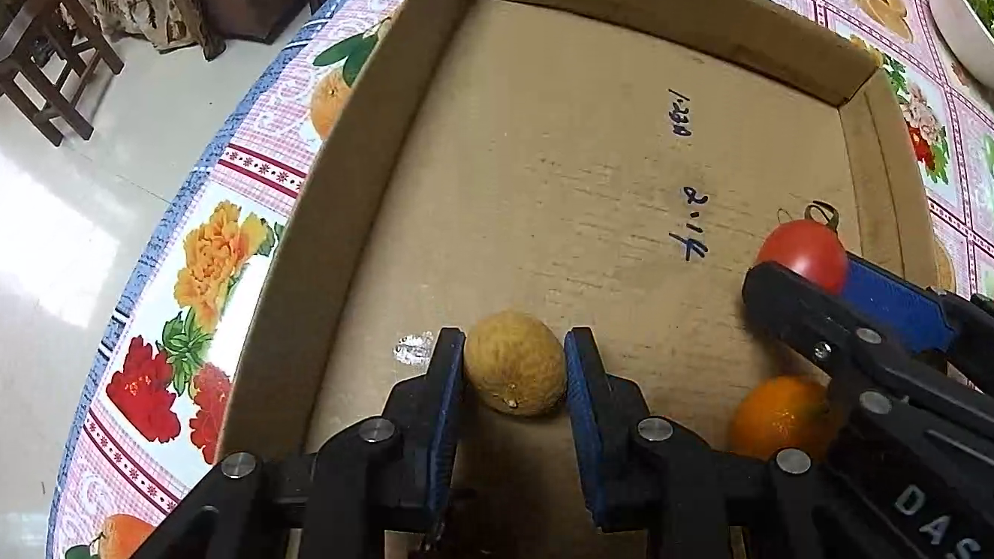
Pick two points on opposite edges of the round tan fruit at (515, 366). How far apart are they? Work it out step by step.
Physical size ≈ 2.6 cm
Edges: (515, 311), (515, 414)
Apparent size = 414 - 311 = 103 px
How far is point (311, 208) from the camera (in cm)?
11.2
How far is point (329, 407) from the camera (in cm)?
11.9
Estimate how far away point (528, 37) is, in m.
0.181
